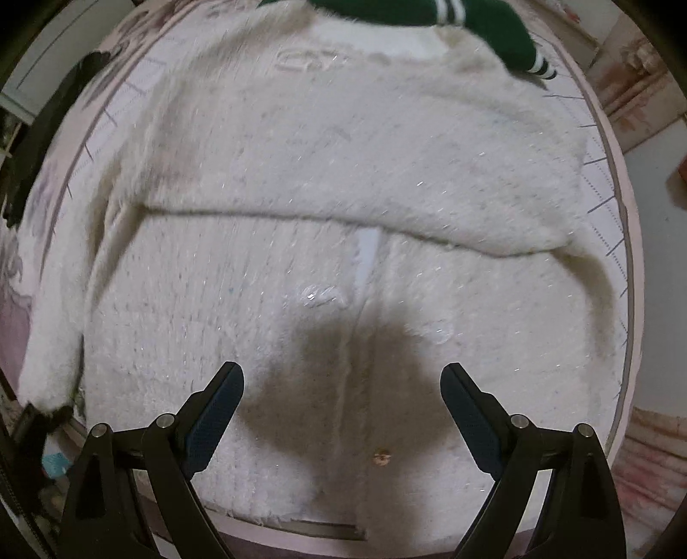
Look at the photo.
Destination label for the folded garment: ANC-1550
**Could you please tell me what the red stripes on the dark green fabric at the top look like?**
The stripes are white, not red.

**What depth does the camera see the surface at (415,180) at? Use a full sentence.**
The camera sees the surface at (415,180) at a depth of 6.4 inches.

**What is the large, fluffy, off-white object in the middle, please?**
It is a fluffy knitted garment that looks like a cardigan.

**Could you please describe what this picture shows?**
A fluffy off-white garment lies partly folded on a patterned surface, with a dark green striped piece of fabric at the top and two black gripper fingers in the foreground.

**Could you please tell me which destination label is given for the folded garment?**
ANC-1550

